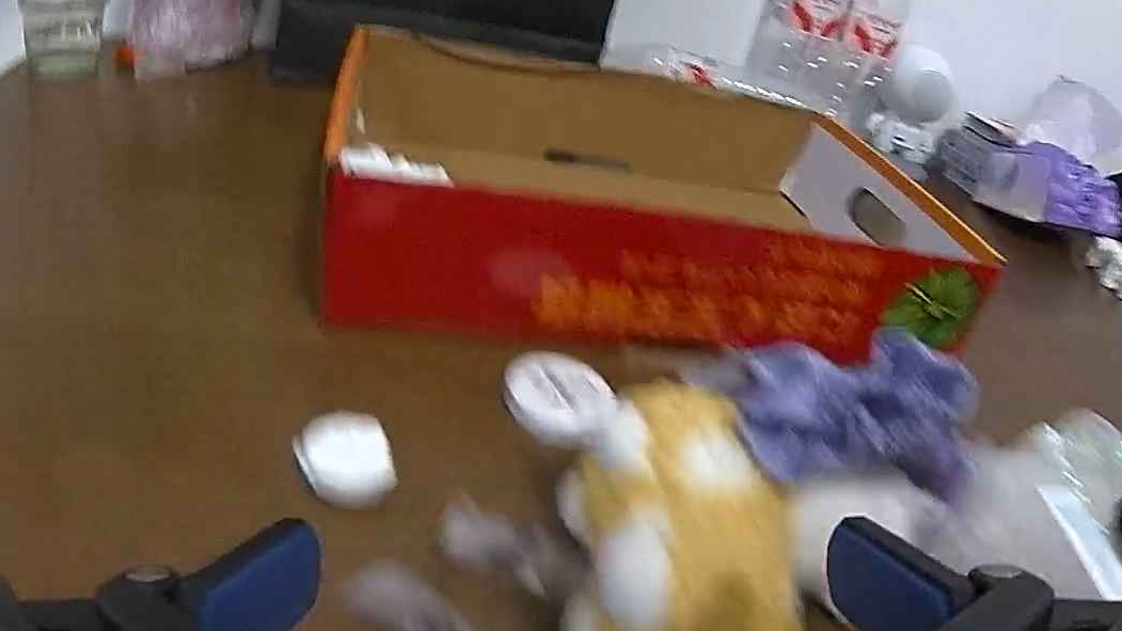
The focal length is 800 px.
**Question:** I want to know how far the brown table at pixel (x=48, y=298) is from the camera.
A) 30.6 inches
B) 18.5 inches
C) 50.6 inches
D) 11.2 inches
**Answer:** D

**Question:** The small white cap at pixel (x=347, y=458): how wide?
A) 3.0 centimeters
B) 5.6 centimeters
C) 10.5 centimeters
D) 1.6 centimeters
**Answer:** A

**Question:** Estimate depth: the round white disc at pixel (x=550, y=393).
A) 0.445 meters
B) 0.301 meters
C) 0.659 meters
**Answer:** B

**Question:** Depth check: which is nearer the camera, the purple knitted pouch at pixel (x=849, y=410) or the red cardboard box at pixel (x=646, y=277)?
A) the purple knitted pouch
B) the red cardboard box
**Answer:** A

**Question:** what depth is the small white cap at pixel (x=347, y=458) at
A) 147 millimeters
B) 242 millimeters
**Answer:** B

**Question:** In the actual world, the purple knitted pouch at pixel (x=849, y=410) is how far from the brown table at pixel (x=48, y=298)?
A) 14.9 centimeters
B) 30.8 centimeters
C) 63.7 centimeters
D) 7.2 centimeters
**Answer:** B

